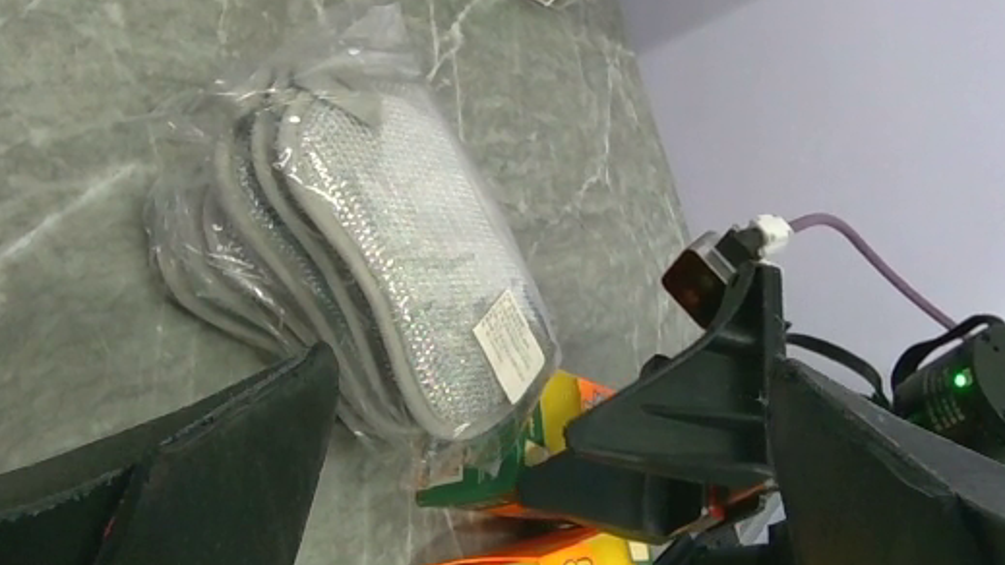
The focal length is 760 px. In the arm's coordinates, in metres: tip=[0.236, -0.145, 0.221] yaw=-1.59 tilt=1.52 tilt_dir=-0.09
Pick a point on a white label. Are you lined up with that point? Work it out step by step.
White label: at (506, 335)
Spot straight below the gripper: (26, 532)
Offset right in the image ≈ 0.102 m
Offset up in the image ≈ 0.090 m
Image right, in the arm's axes = (cos(yaw), sin(yaw)) = (cos(-1.59), sin(-1.59)) = (-0.019, -1.000)
Image up, in the arm's axes = (-sin(yaw), cos(yaw)) = (1.000, -0.019)
Move = offset right × image right + offset up × image up = 0.102 × (-0.019, -1.000) + 0.090 × (1.000, -0.019) = (0.088, -0.104) m
Goal = tip + move = (0.236, -0.145) + (0.088, -0.104) = (0.324, -0.249) m
Distance to move = √(0.088² + (-0.104)²) = 0.136 m
Lined up (within 0.02 m)? 0.136 ≥ 0.02, so no
